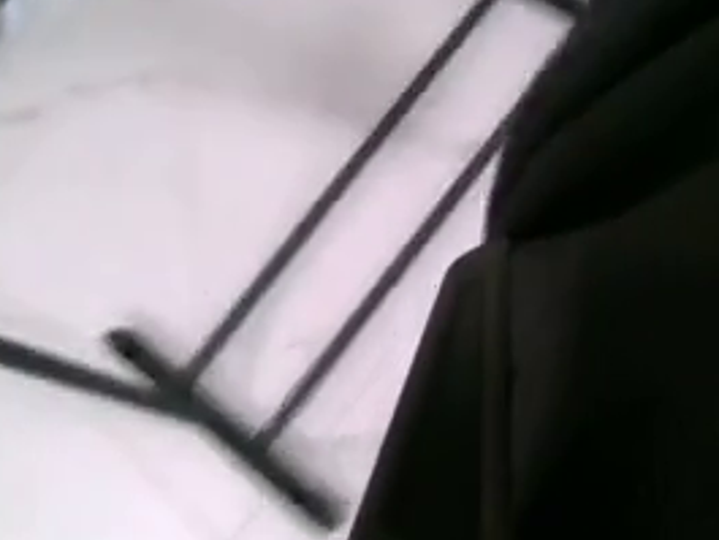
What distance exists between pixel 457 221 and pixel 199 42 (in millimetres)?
495

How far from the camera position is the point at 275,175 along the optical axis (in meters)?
1.21

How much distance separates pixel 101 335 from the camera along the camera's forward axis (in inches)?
47.37

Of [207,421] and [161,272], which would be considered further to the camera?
[161,272]

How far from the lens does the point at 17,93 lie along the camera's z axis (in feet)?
4.56

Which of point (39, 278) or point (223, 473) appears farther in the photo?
point (39, 278)

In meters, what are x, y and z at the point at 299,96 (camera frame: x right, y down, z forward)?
(-0.075, -0.238, 1.239)

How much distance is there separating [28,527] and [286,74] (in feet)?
2.23

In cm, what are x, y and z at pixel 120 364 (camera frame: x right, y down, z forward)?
(-29.6, 12.2, 116.0)

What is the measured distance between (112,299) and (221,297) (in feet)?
0.52

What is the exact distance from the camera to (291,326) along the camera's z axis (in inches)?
44.14

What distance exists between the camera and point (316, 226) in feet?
3.80

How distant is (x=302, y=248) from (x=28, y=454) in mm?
438

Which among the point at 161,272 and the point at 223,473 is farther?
the point at 161,272

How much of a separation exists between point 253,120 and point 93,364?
38.9 centimetres

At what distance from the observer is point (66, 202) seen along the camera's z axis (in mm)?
1297

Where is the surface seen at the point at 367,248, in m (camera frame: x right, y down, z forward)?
(0.016, -0.026, 1.126)

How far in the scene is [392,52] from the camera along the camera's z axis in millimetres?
1217

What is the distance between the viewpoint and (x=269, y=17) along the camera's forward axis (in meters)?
1.30

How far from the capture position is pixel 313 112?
1224 millimetres

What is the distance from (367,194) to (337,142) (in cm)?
9.2
